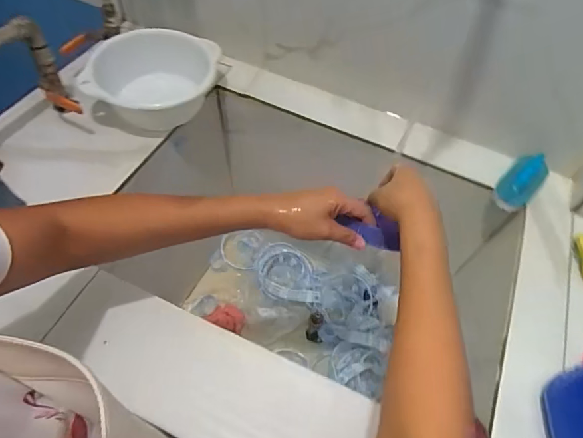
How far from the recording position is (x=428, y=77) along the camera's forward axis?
0.720m

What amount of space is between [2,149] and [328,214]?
1.860ft

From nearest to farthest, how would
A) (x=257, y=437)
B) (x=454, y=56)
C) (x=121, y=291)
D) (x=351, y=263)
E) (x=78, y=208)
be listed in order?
1. (x=78, y=208)
2. (x=257, y=437)
3. (x=121, y=291)
4. (x=454, y=56)
5. (x=351, y=263)

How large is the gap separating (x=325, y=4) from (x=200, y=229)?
537 millimetres

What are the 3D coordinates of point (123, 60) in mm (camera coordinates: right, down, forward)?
(-296, -280, 744)

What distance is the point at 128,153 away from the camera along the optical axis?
2.220ft

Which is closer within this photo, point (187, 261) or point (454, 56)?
point (454, 56)

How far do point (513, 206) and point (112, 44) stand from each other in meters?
0.720

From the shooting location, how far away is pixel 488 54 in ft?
2.137

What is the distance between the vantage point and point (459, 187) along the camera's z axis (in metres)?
0.712

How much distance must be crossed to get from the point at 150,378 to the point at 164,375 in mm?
16

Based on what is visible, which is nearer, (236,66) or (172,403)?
(172,403)

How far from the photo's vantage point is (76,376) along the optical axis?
273mm

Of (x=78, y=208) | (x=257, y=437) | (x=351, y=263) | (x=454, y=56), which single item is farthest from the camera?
(x=351, y=263)

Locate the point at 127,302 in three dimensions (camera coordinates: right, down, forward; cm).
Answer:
(-21.1, 10.7, 54.1)

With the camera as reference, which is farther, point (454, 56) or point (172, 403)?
point (454, 56)

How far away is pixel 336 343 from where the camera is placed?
0.911 m

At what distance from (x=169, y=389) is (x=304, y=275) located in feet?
1.676

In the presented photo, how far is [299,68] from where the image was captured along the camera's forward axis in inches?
30.79

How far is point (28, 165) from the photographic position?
0.677m

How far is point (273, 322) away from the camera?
0.945 metres

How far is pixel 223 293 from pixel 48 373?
72.1 cm

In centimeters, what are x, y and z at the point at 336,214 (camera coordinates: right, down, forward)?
(5.0, -0.5, 46.1)
